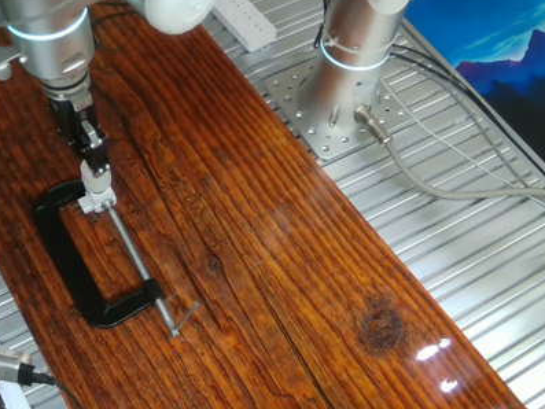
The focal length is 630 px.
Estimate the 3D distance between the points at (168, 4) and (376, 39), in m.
0.494
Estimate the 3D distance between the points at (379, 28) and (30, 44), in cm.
56.6
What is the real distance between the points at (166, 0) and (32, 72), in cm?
22.8
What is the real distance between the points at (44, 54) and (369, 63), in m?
0.586
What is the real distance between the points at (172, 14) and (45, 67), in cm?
19.5
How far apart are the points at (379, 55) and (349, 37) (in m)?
0.072
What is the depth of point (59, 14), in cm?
72.8
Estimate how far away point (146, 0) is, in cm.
68.5
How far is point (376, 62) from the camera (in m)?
1.104
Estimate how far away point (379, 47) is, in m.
1.068
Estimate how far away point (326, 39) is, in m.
1.108
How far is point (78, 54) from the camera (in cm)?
79.4
